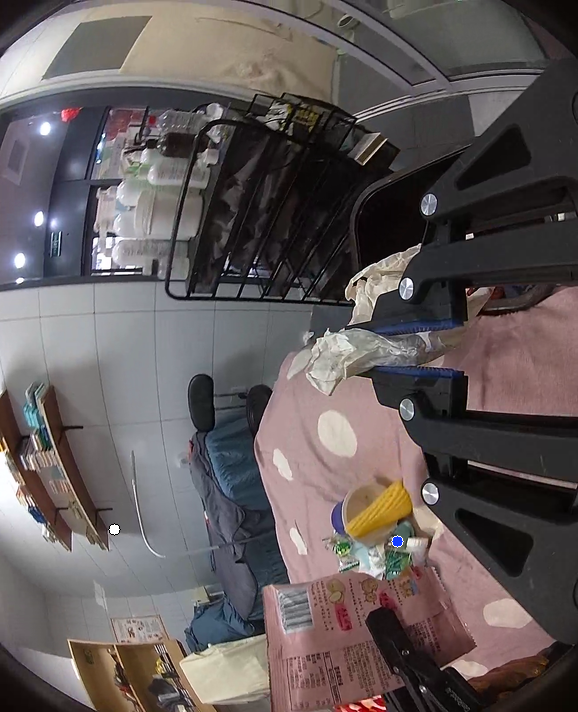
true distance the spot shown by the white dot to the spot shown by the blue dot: 79.7 inches
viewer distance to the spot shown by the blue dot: 10.9 inches
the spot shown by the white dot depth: 53.0 inches
